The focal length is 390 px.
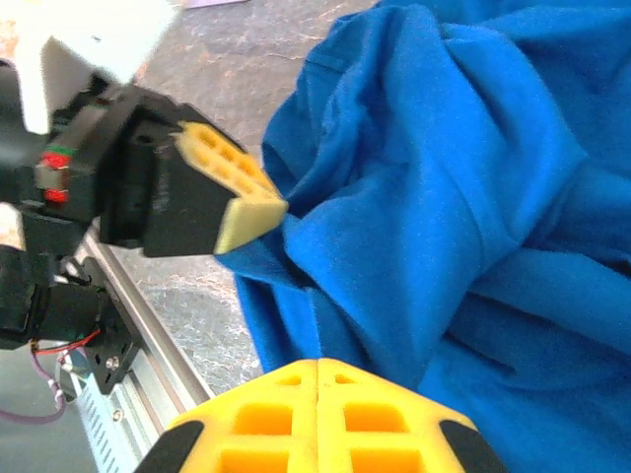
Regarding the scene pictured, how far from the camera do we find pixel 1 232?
60.8 centimetres

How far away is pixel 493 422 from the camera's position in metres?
0.160

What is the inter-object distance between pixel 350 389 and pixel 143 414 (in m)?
0.344

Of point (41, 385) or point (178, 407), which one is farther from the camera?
point (41, 385)

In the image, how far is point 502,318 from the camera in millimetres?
164

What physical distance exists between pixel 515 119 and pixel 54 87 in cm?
17.1

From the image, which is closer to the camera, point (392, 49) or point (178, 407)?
point (392, 49)

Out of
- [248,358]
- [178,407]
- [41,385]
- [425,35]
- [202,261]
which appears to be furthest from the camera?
[41,385]

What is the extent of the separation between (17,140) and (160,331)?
0.863 ft

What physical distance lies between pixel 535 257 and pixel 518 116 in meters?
0.054

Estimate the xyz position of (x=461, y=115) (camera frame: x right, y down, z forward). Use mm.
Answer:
(56, -47, 152)

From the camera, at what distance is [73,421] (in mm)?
417

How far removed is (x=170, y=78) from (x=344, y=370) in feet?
1.827

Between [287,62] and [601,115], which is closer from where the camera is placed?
[601,115]

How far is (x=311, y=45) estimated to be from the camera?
35.7 centimetres

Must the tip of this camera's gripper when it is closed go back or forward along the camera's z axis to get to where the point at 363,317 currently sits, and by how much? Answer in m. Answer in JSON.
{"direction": "forward", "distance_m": 0.039}

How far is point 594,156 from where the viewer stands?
0.531 ft

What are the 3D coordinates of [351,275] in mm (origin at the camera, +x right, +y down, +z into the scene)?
(11, 15, 138)

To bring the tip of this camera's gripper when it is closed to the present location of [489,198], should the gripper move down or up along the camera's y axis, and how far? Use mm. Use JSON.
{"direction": "up", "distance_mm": 48}

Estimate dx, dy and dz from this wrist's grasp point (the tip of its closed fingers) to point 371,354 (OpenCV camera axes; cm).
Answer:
(1.7, 0.6, 3.9)

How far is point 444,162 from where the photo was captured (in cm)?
15.1

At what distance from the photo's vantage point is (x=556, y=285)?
144mm

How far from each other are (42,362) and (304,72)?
0.506 m

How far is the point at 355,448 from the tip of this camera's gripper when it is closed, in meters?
0.037

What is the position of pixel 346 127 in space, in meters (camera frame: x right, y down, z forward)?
(0.014, -0.055, 0.200)

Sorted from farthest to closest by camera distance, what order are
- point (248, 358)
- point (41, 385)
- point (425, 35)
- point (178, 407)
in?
point (41, 385) > point (178, 407) > point (248, 358) > point (425, 35)

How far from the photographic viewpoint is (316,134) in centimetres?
25.4
